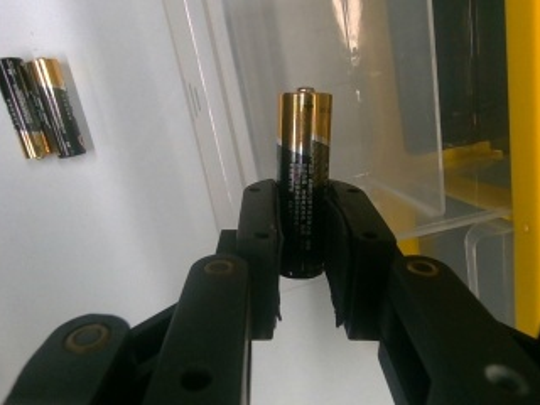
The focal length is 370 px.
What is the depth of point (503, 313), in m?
0.140
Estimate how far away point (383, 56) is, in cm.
19.4
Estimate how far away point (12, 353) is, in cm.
22.4
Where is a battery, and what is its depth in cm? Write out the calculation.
Pixel: (302, 181)
Endpoints: (279, 183), (326, 183)
Span in pixels = 326 - 279 = 47 px
Actual span ≈ 1.3 cm
Distance = focal length × actual span / span in pixels = 370 × 1.3 / 47 = 10.2 cm
